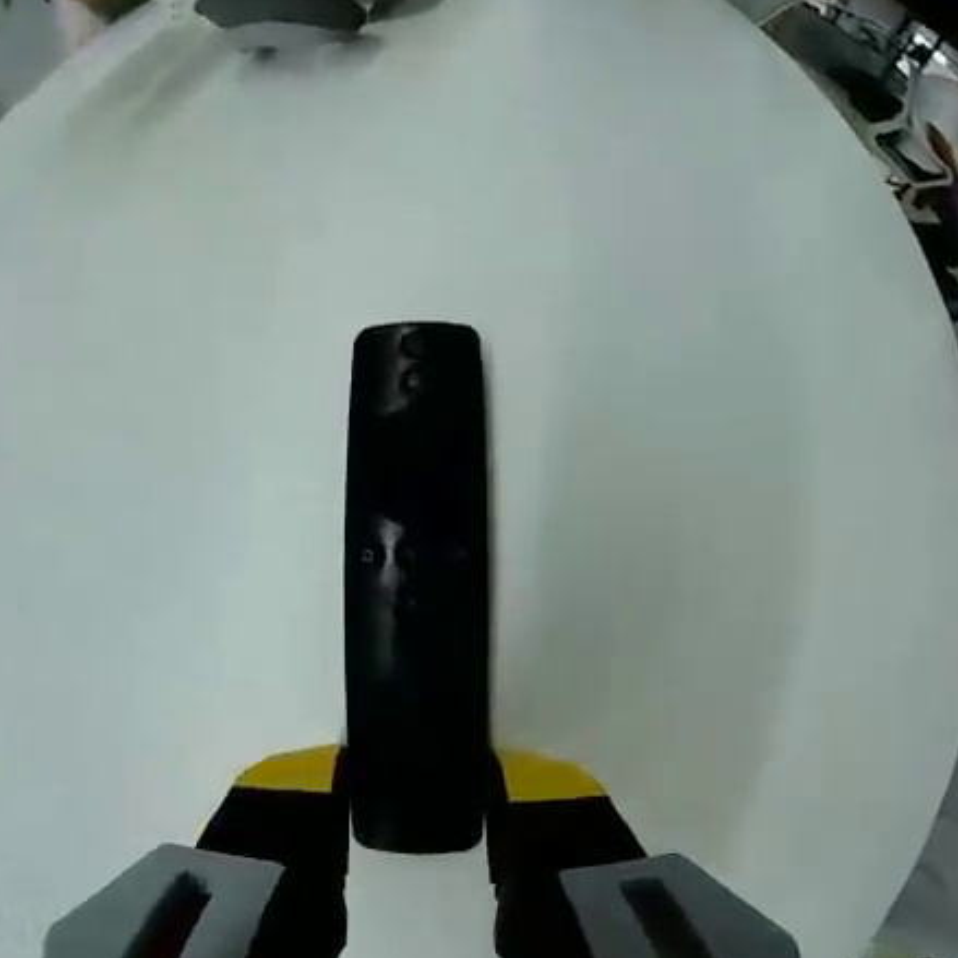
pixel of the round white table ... x=729, y=439
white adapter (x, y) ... not in the image
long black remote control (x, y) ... x=415, y=568
